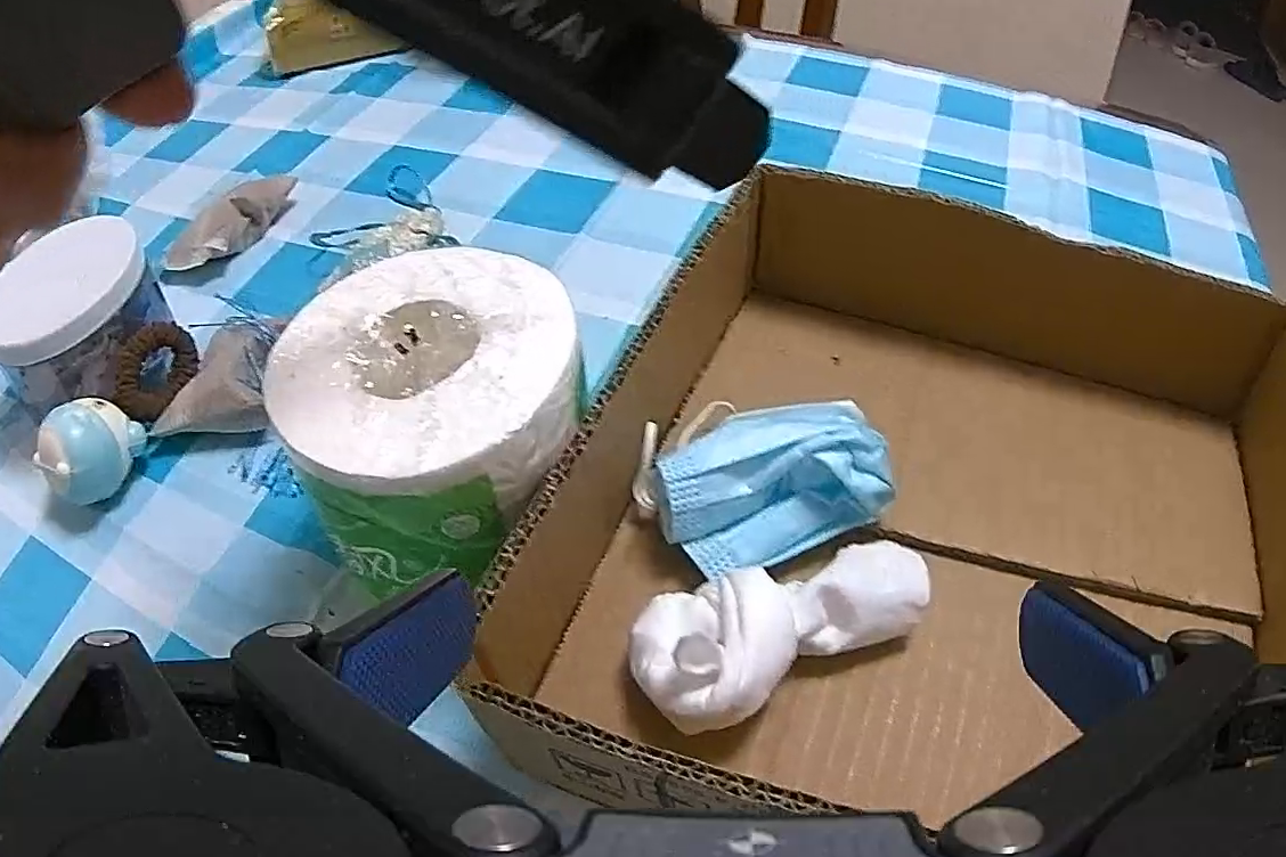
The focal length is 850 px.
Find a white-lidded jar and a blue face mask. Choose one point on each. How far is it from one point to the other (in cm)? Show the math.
White-lidded jar: pixel (74, 307), depth ≈ 28.5 cm
Blue face mask: pixel (775, 478), depth ≈ 27.9 cm
Gap in the image plane ≈ 31.4 cm
Depth gap = 28.5 - 27.9 = 0.6 cm
Distance = √(gap in the image plane² + depth gap²) = √(31.4² + 0.6²) = 31.4 cm
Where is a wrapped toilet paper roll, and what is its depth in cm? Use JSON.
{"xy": [428, 403], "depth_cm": 22.3}
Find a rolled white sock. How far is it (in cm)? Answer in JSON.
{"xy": [770, 626], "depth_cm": 24.1}
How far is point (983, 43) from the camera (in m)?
1.955
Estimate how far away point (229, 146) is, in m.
0.504
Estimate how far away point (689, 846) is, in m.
0.060
